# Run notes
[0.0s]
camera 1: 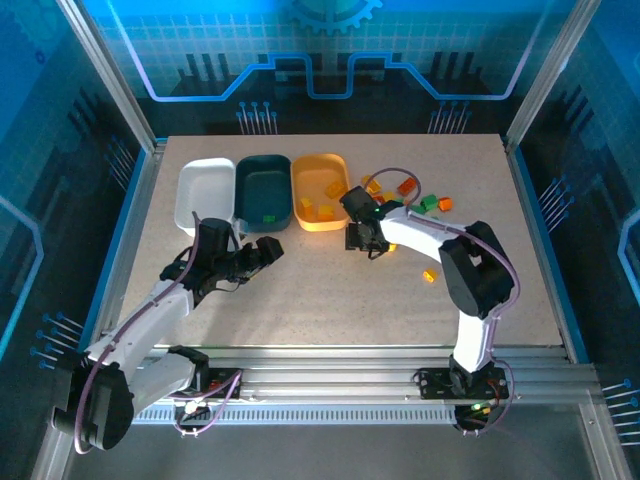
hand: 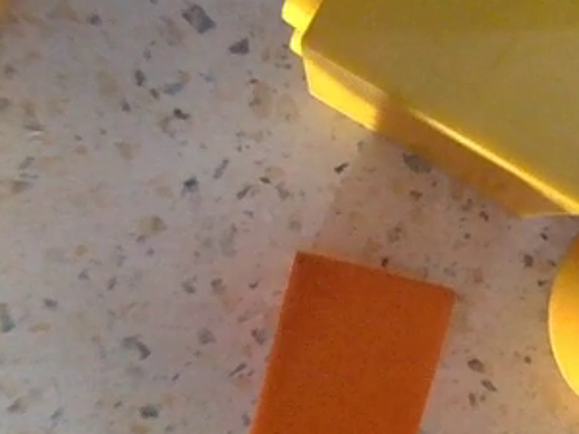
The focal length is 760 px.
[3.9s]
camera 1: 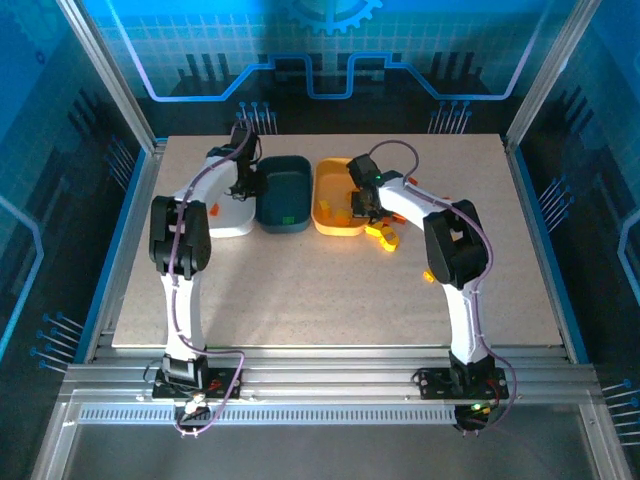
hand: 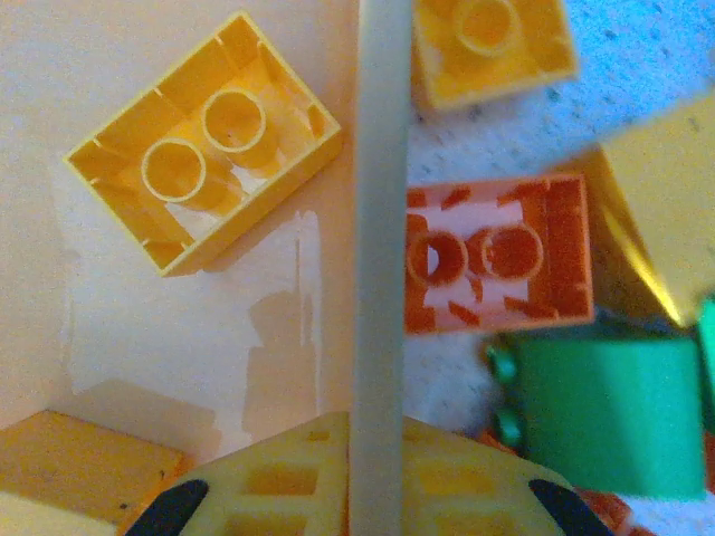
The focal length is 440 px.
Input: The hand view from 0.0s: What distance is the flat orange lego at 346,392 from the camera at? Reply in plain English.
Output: Looks like 86 mm.
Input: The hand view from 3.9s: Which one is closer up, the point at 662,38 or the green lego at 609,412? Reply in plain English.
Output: The green lego at 609,412 is closer.
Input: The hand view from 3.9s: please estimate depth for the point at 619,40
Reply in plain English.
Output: 111 mm from the camera.
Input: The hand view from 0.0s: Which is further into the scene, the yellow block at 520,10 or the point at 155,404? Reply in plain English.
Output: It would be the point at 155,404.
